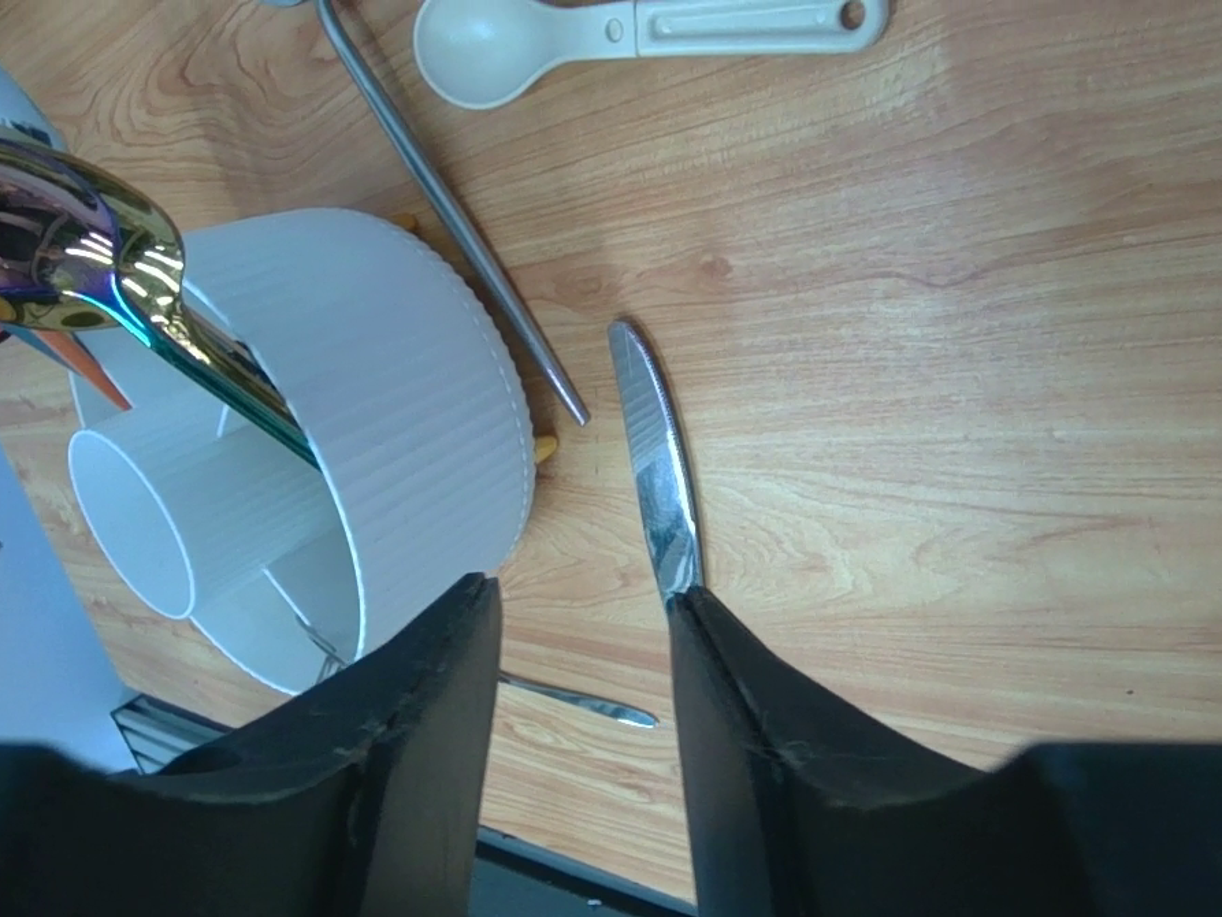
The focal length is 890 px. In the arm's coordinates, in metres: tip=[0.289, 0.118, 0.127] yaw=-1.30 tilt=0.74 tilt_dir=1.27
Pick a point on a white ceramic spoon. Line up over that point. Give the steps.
White ceramic spoon: at (491, 43)
Going straight down, the gripper lands at: (856, 381)
Gap right in the picture: about -0.110 m
Gap up in the picture: about 0.077 m
Picture right, in the arm's axes = (cos(yaw), sin(yaw)) = (cos(-1.30), sin(-1.30)) = (0.267, -0.964)
Picture up, in the arm's axes = (-sin(yaw), cos(yaw)) = (0.964, 0.267)
Move = gap right * picture right + gap up * picture up = -0.110 * (0.267, -0.964) + 0.077 * (0.964, 0.267) = (0.045, 0.127) m
New position = tip + move = (0.289, 0.118) + (0.045, 0.127) = (0.334, 0.245) m
Length of the move = sqrt(0.045^2 + 0.127^2) = 0.135 m
Lined up before moving (within 0.02 m)? 0.135 >= 0.02, so no
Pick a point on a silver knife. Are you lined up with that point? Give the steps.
Silver knife: at (649, 415)
Going straight down, the gripper lands at: (856, 381)
Gap right in the picture: about -0.062 m
Gap up in the picture: about -0.025 m
Picture right, in the arm's axes = (cos(yaw), sin(yaw)) = (cos(-1.30), sin(-1.30)) = (0.267, -0.964)
Picture up, in the arm's axes = (-sin(yaw), cos(yaw)) = (0.964, 0.267)
Move = gap right * picture right + gap up * picture up = -0.062 * (0.267, -0.964) + (-0.025) * (0.964, 0.267) = (-0.041, 0.053) m
New position = tip + move = (0.289, 0.118) + (-0.041, 0.053) = (0.248, 0.171) m
Length of the move = sqrt((-0.041)^2 + 0.053^2) = 0.067 m
Lined up (within 0.02 m)? 0.067 >= 0.02, so no
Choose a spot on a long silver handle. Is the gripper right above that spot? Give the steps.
Long silver handle: at (442, 200)
Going straight down, the gripper lands at: (856, 381)
Gap right in the picture: about -0.141 m
Gap up in the picture: about 0.031 m
Picture right, in the arm's axes = (cos(yaw), sin(yaw)) = (cos(-1.30), sin(-1.30)) = (0.267, -0.964)
Picture up, in the arm's axes = (-sin(yaw), cos(yaw)) = (0.964, 0.267)
Move = gap right * picture right + gap up * picture up = -0.141 * (0.267, -0.964) + 0.031 * (0.964, 0.267) = (-0.008, 0.144) m
New position = tip + move = (0.289, 0.118) + (-0.008, 0.144) = (0.281, 0.262) m
Length of the move = sqrt((-0.008)^2 + 0.144^2) = 0.144 m
Lined up (within 0.02 m)? 0.144 >= 0.02, so no
